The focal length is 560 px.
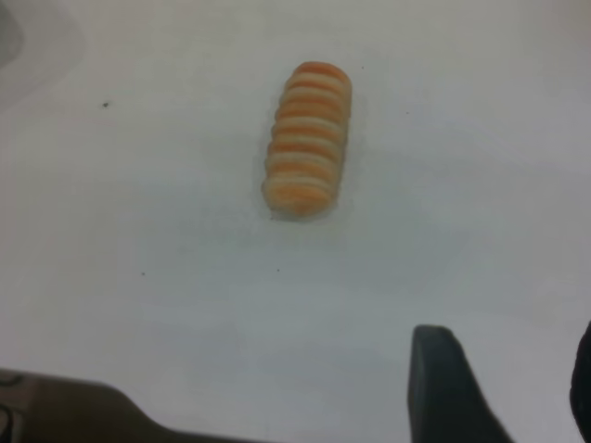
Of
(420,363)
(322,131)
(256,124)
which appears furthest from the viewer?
(256,124)

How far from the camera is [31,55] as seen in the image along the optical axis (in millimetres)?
530

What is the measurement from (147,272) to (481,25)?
1.308 ft

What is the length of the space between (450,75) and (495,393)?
0.29 m

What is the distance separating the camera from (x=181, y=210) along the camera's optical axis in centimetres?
46.3

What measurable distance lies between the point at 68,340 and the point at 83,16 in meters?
0.32

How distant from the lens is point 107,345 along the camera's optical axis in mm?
413

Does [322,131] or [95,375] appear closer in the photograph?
[95,375]

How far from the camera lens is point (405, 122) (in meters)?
0.51

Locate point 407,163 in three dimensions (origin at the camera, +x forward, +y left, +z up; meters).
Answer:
(0.490, -0.097, 0.050)

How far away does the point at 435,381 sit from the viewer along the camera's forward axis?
0.10 m

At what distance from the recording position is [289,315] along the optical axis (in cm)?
42.6

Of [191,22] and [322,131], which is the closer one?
[322,131]

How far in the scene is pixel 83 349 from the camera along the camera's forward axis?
411 millimetres

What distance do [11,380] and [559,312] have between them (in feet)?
1.33

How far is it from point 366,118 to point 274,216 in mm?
130

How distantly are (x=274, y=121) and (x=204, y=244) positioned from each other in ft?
0.43

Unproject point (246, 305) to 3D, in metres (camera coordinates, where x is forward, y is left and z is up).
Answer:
(0.429, 0.037, -0.064)

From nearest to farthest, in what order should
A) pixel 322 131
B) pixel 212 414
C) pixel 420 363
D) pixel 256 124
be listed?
1. pixel 420 363
2. pixel 212 414
3. pixel 322 131
4. pixel 256 124

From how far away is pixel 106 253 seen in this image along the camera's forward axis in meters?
0.44

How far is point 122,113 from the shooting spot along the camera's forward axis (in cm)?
50.4

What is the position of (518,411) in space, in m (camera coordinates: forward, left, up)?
(0.401, -0.157, -0.134)

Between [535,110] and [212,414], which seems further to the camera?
[535,110]
